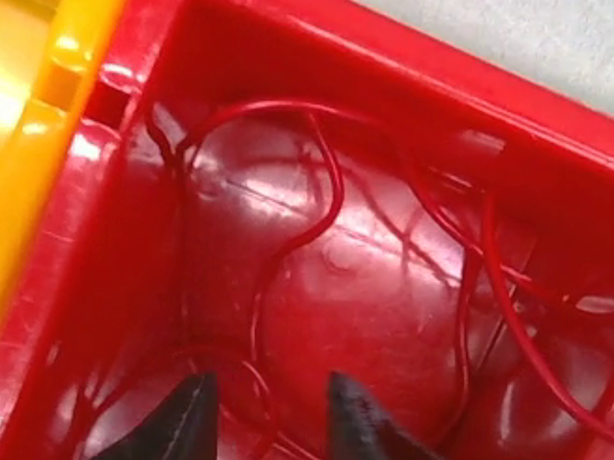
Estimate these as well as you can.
**Question:** farther from camera: pixel 141,120 or pixel 352,288?
**Answer:** Pixel 352,288

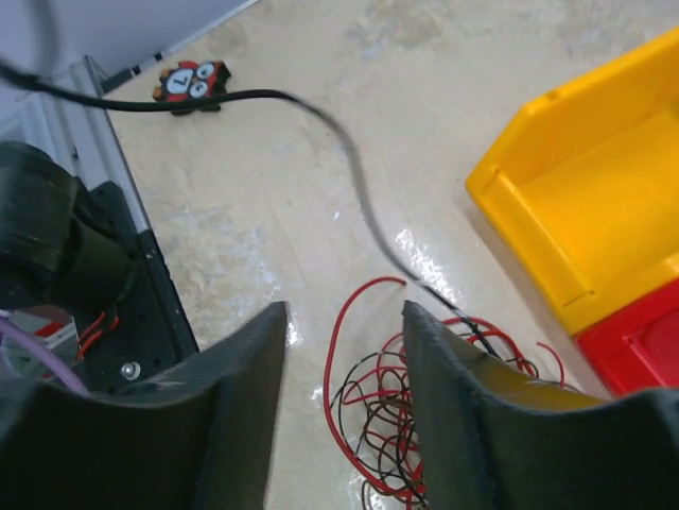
**Question:** farther from camera: pixel 428,218 or pixel 572,366?
**Answer:** Pixel 428,218

